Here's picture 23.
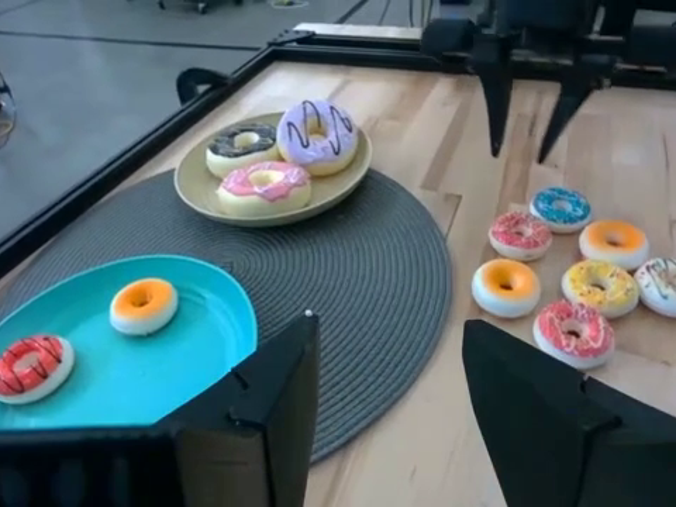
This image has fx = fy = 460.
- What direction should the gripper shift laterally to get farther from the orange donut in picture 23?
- Right
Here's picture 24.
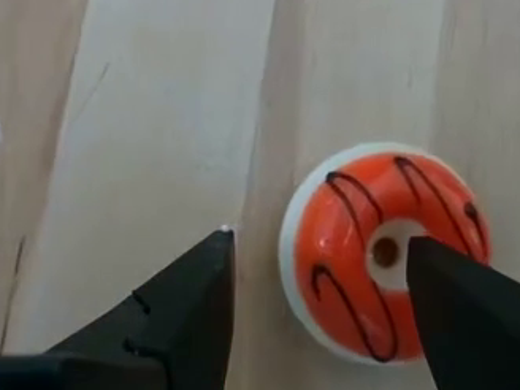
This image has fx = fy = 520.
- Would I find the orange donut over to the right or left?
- Right
